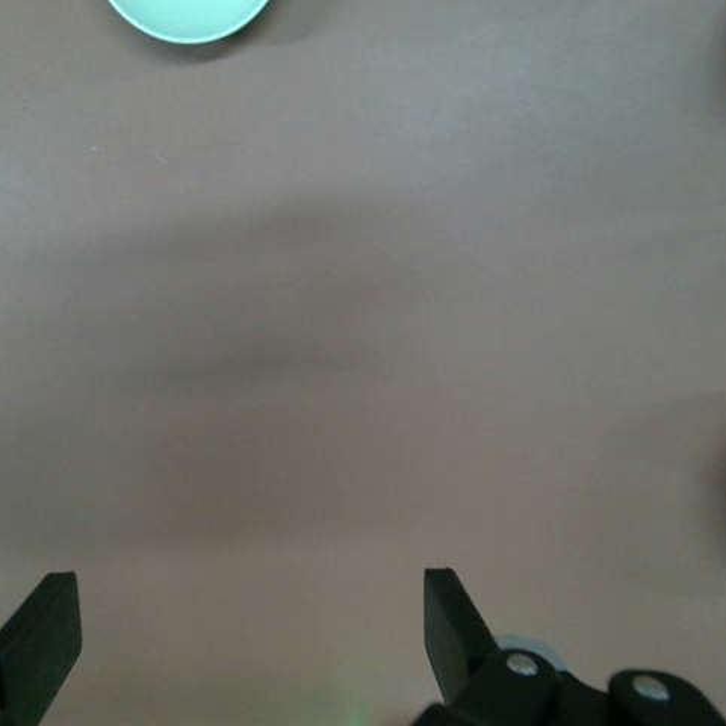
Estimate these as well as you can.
Operator: Measure the sideways offset of the plate at pixel (214, 26) from the jaws. Report lengths in centimetres.
Robot: left: 4.2
Operator: How far must you still advance to be level with the plate at pixel (214, 26) in centimetres? Digits only.
Robot: 28.2
